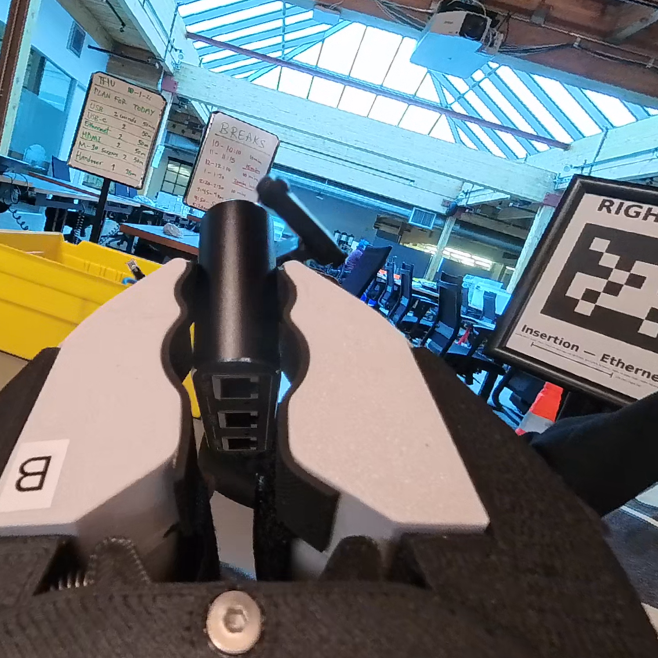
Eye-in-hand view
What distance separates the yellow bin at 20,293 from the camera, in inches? 15.0 inches
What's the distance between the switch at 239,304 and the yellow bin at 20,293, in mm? 373 millimetres
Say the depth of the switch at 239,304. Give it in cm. 11.7 centimetres
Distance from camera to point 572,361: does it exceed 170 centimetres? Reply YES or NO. NO
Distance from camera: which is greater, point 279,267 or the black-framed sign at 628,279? the black-framed sign at 628,279
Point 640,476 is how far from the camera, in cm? 35.1 centimetres
